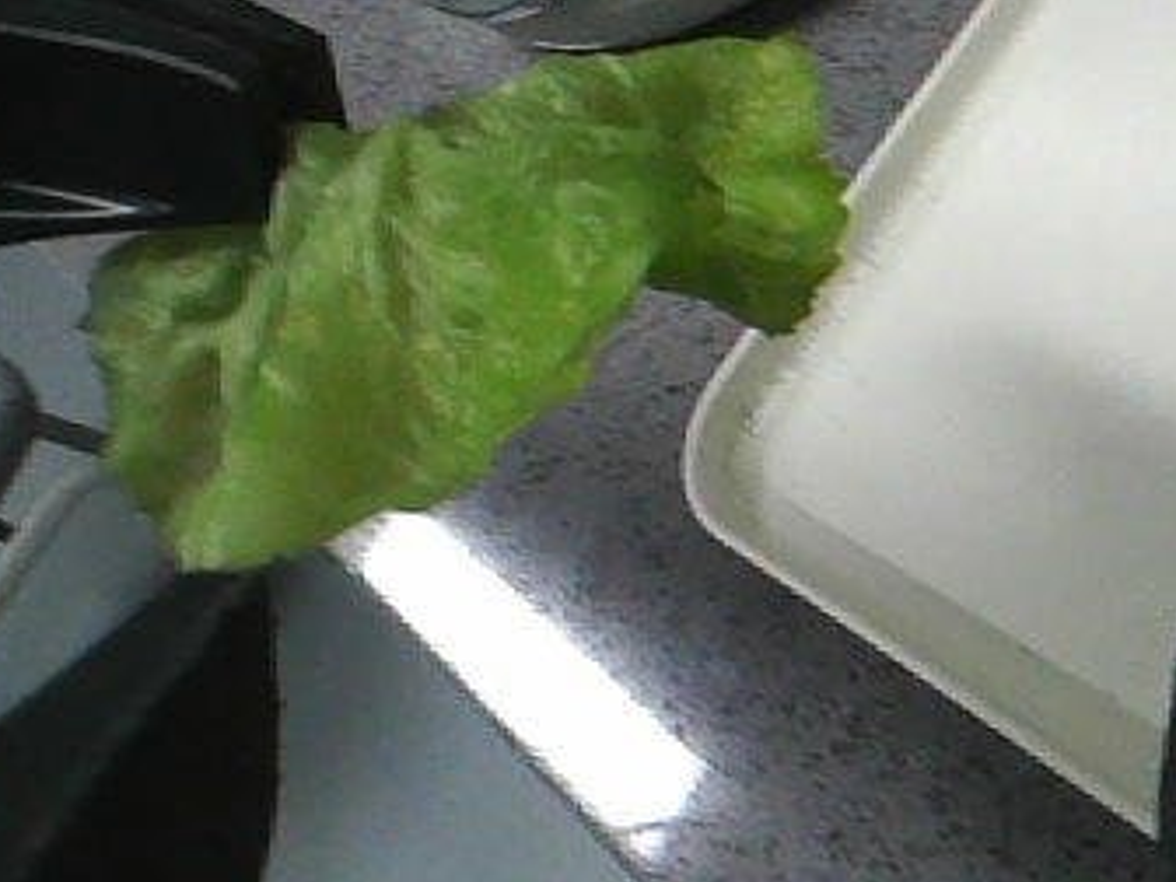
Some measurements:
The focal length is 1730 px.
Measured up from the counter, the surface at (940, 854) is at 0cm.
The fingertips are 21cm off the counter.
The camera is 30cm above the counter.
